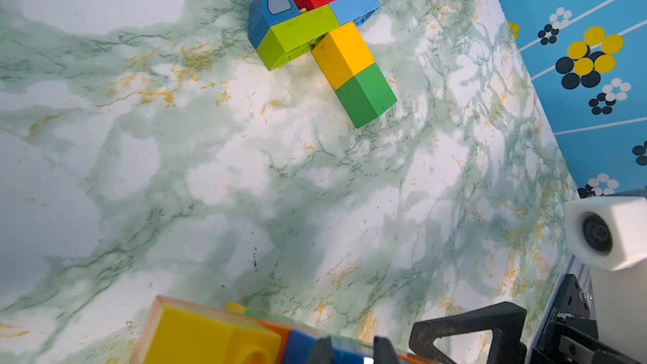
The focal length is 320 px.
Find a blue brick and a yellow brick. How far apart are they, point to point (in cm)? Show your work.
Blue brick: pixel (354, 8), depth ≈ 27.8 cm
Yellow brick: pixel (341, 53), depth ≈ 26.0 cm
Offset across the image ≈ 4.5 cm
Depth offset = 27.8 - 26.0 = 1.8 cm
Total distance = √(offset across the image² + depth offset²) = √(4.5² + 1.8²) = 4.8 cm
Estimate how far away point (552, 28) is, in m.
0.546
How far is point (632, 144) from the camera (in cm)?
53.9
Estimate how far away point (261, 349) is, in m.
0.093
